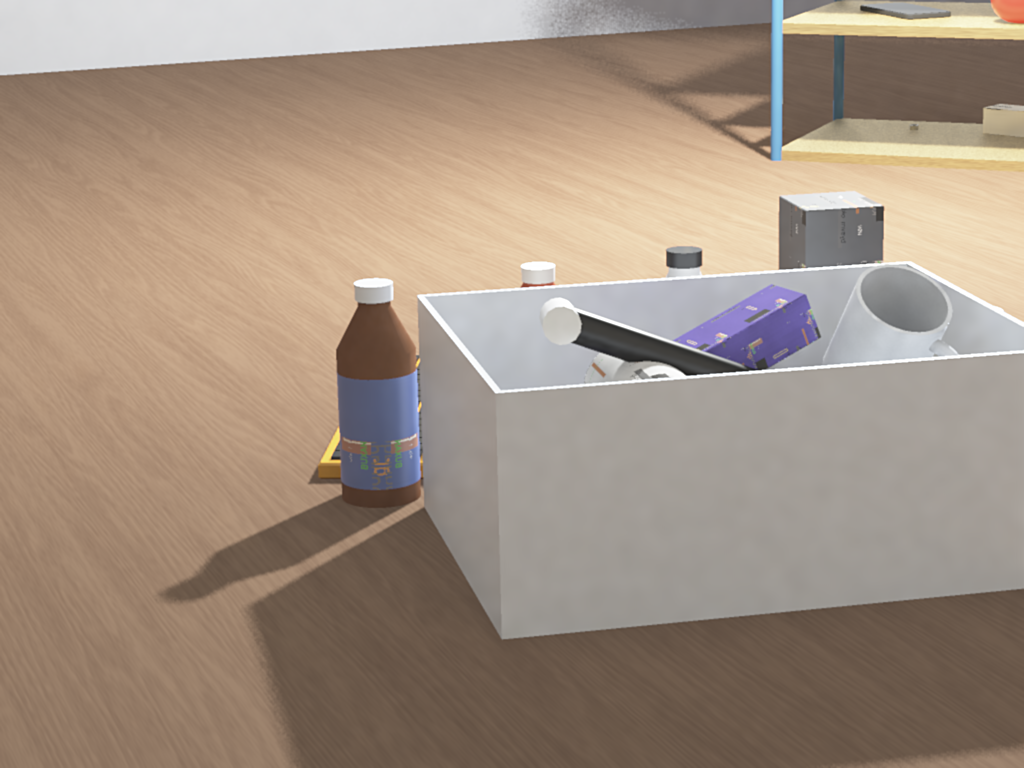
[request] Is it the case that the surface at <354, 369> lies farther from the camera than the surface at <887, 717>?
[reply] Yes.
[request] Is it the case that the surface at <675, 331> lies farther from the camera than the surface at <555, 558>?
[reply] Yes.
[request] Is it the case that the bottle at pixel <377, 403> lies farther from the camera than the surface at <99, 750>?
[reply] Yes.
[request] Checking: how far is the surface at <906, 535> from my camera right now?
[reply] 5.3 ft.
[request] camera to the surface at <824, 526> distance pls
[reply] 5.3 ft.
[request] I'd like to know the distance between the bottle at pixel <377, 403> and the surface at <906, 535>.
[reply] 1.5 ft.
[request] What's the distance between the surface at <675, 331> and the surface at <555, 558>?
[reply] 1.1 ft.
